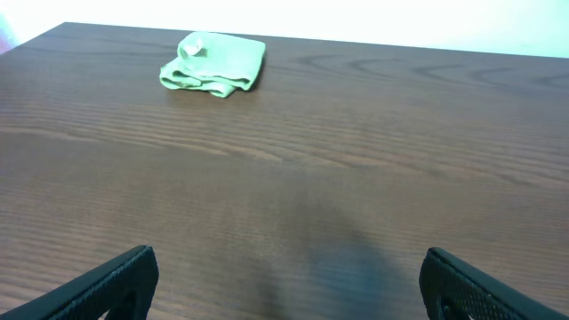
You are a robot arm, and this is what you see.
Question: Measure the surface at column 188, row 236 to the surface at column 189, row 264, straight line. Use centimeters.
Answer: Approximately 2.7 centimeters.

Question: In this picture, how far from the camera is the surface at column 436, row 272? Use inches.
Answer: Approximately 3.4 inches.

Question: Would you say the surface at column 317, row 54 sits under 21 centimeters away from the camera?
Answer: No.

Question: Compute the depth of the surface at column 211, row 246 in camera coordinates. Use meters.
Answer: Approximately 0.248 meters.

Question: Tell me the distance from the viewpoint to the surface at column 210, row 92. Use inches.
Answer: Approximately 16.5 inches.

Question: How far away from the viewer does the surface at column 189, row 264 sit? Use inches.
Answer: Approximately 9.3 inches.

